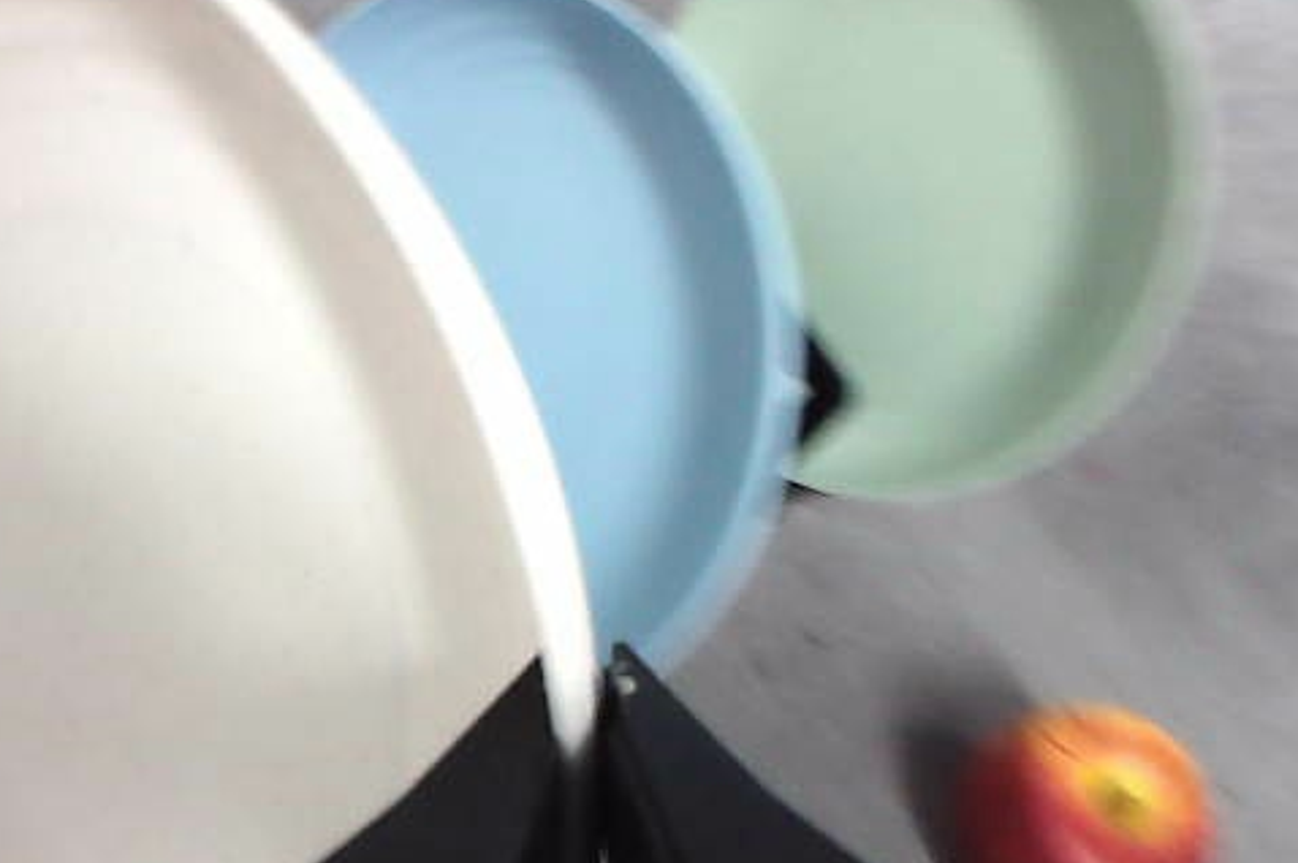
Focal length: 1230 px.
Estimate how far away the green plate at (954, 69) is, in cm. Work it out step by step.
Physical span ≈ 13.4 cm
Edges: (790, 214), (1197, 107)
Span in the image = √((1197 - 790)² + (214 - 107)²) = 421 px
Distance from the camera = focal length × physical span / span in the image = 1230 × 13.4 / 421 = 39.1 cm
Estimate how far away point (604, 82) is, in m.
0.307
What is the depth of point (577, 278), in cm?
32.8
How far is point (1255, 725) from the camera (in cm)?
46.6
